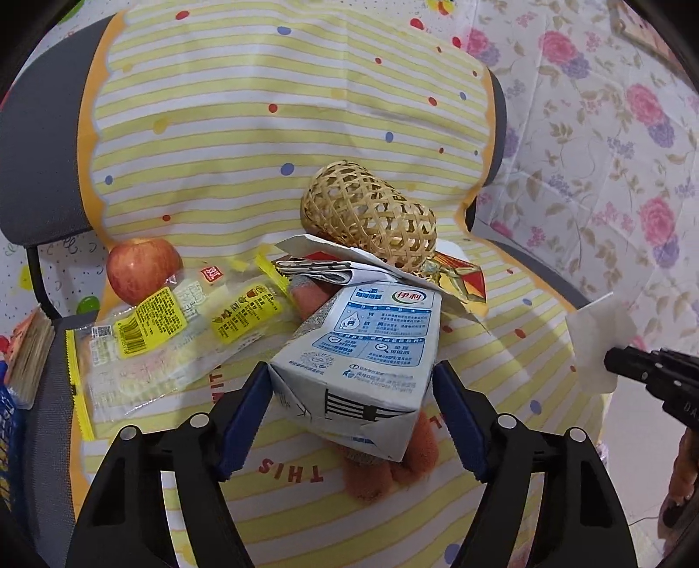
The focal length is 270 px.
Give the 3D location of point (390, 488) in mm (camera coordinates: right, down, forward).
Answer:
(21, 102, 118)

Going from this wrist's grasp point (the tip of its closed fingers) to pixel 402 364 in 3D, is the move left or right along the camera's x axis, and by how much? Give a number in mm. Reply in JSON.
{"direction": "right", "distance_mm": 21}

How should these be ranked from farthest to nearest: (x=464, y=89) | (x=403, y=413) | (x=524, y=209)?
(x=524, y=209) > (x=464, y=89) > (x=403, y=413)

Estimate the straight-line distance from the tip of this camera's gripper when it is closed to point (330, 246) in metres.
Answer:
0.081

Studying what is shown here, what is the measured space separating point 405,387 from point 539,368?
20.5 centimetres

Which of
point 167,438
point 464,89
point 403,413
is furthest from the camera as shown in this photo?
point 464,89

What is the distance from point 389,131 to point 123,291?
0.342 m

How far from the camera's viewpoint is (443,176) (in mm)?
371

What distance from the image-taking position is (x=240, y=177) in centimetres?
23.1

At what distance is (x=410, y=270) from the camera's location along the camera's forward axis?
23.0 centimetres

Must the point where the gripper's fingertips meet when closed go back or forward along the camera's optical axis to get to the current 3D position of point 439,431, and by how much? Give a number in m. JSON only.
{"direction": "forward", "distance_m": 0.021}

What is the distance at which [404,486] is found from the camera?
4.77 inches

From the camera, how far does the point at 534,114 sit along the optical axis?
42.7 cm

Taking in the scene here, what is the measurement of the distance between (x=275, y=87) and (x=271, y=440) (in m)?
0.290

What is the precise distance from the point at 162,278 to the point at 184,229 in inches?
2.36

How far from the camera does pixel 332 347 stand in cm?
11.9

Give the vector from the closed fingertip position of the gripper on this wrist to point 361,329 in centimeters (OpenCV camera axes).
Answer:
(0.5, -1.9, 0.2)

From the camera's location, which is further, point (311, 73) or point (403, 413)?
point (311, 73)

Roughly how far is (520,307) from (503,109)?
0.379 meters

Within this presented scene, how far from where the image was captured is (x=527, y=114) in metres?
0.442

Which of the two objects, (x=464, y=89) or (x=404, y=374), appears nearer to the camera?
(x=404, y=374)

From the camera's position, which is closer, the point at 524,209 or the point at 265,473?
the point at 265,473

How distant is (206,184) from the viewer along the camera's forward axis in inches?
8.58

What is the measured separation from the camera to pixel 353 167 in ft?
0.860

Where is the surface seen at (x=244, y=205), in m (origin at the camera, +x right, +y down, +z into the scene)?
(-0.110, -0.096, 0.252)

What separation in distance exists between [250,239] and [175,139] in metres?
0.142

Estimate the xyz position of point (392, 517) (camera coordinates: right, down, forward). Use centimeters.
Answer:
(2.1, 11.6, 10.7)
